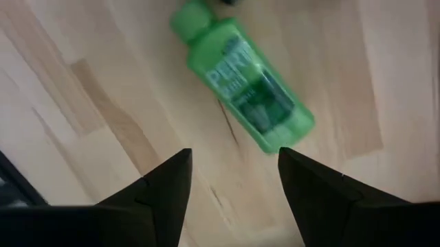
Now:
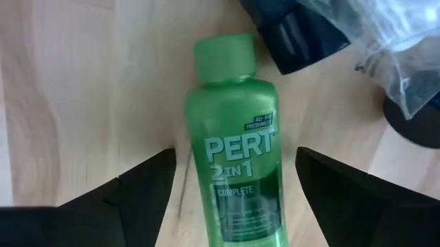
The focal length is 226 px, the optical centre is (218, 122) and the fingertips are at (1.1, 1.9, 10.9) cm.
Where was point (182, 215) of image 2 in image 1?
[238, 141]
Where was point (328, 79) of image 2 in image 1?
out of view
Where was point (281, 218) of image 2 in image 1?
[289, 97]
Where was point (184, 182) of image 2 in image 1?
[225, 118]
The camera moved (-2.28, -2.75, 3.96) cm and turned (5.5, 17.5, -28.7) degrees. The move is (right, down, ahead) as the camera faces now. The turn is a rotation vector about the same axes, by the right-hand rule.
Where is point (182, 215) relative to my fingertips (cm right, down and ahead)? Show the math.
Match in image 1: (238, 141)
Lens distortion: small
With the camera's turn undone = (238, 141) rotated by (-5.5, -17.5, 28.7) degrees = (153, 153)
Shift in y = 153 - 215 = -62 px
Pixels from centre = 153 - 122 = 31 px
Depth = (focal length * move down - pixels from centre * move ahead) / shift = (226 * (-2.75) - 31 * 3.96) / (-62) = (-621.5 - 122.76) / (-62) = -744.26 / (-62) = 12.0 cm
Right of the camera = (x - centre x) * depth / focal length = (182 - 218) * 12.0 / 226 = -1.9 cm
Down from the camera = (y - centre y) * depth / focal length = (215 - 122) * 12.0 / 226 = 4.9 cm
Offset = (right, down, depth) - fingertips = (-1.9, 4.9, 12.0) - (1.1, 1.9, 10.9) = (-3.0, 3.0, 1.1) cm
Between the fingers? no
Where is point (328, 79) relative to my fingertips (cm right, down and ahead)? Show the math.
Match in image 1: out of view, so can't triangulate
Estimated depth: about 10.1 cm
Right of the camera = (x - centre x) * depth / focal length = (328 - 218) * 10.1 / 226 = 4.9 cm
Down from the camera = (y - centre y) * depth / focal length = (79 - 122) * 10.1 / 226 = -1.9 cm
Offset = (right, down, depth) - fingertips = (4.9, -1.9, 10.1) - (1.1, 1.9, 10.9) = (3.8, -3.8, -0.8) cm
Between the fingers? no
